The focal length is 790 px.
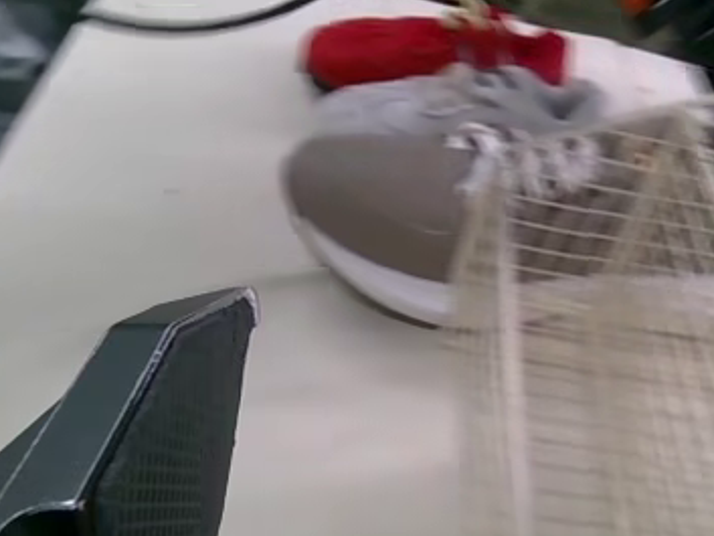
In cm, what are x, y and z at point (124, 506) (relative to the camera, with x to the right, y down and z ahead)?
(-1.9, 1.9, 6.5)

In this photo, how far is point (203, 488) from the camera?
8.2 centimetres

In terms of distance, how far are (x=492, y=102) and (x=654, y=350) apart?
0.157 meters

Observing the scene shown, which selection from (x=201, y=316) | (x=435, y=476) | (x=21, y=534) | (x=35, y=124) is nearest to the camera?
(x=21, y=534)

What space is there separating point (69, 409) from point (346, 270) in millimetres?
282

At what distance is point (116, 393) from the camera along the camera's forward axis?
2.76 inches

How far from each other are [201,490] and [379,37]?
43.1cm

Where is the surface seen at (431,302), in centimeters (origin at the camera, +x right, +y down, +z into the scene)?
(3.3, 1.5, 34.6)

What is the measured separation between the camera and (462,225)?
0.332 metres

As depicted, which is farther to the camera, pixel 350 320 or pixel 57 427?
pixel 350 320

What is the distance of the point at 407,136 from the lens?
38.0cm

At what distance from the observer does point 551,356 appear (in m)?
0.348

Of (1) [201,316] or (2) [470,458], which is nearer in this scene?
(1) [201,316]

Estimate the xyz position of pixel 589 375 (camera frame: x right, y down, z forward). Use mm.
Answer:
(104, 48, 342)

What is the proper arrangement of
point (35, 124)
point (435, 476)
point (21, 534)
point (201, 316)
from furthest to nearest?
point (35, 124)
point (435, 476)
point (201, 316)
point (21, 534)

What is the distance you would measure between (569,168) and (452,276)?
6.8 cm

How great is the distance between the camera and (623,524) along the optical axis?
28.8 centimetres

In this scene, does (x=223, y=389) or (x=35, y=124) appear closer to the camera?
(x=223, y=389)

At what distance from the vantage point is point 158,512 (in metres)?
0.071

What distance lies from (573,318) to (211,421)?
298mm

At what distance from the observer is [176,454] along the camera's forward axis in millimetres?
75

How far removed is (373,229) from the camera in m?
0.340

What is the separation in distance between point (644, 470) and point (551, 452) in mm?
39
